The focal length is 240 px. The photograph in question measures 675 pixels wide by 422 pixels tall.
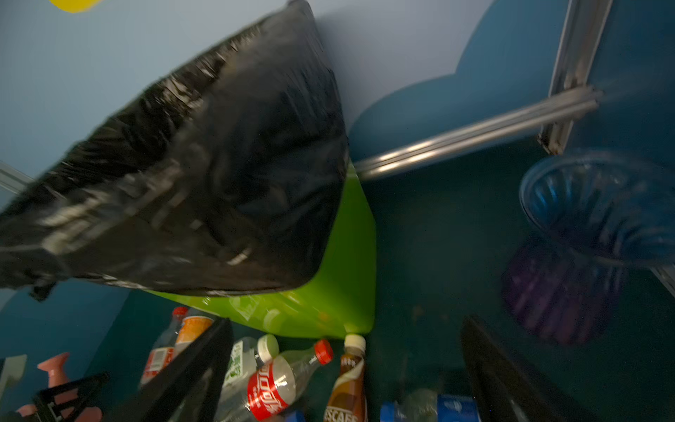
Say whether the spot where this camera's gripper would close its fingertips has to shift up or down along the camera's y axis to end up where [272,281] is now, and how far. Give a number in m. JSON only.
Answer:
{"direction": "down", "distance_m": 0.021}

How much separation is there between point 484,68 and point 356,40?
0.22 meters

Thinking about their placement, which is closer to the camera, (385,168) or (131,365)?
(385,168)

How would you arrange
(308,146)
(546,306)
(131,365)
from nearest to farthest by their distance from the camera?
(308,146) → (546,306) → (131,365)

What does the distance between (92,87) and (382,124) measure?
0.55 metres

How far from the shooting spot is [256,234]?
0.17 meters

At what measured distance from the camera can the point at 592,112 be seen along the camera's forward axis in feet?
1.25

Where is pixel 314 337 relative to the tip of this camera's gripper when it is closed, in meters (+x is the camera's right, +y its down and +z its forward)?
(-0.041, 0.182, 0.315)

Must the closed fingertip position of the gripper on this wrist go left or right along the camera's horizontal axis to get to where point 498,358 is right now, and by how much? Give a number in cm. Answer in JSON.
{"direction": "right", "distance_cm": 5.0}

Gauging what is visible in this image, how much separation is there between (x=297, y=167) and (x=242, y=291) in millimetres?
114

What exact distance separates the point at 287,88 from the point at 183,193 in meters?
0.10

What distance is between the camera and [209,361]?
0.08 meters

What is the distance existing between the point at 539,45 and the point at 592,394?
1.447ft

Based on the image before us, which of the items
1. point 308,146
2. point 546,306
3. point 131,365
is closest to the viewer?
point 308,146

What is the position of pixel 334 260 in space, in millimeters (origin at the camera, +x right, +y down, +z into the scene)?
(-6, 72, 275)

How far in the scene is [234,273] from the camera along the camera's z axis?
182 millimetres

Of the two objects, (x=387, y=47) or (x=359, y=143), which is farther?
(x=359, y=143)

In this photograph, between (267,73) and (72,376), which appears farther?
(72,376)

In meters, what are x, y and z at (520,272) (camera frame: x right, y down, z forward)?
(0.206, 0.084, 0.269)

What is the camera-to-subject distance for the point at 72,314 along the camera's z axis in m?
0.62

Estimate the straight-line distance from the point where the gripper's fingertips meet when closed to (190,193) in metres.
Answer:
0.10

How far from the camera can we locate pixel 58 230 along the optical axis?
14.0 cm

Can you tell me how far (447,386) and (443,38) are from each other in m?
0.47

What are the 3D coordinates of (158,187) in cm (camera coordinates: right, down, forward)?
(-10.0, -0.3, 13.1)

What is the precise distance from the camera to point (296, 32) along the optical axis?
0.707 ft

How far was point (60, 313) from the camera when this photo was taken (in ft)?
1.97

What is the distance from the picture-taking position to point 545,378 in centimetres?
6.4
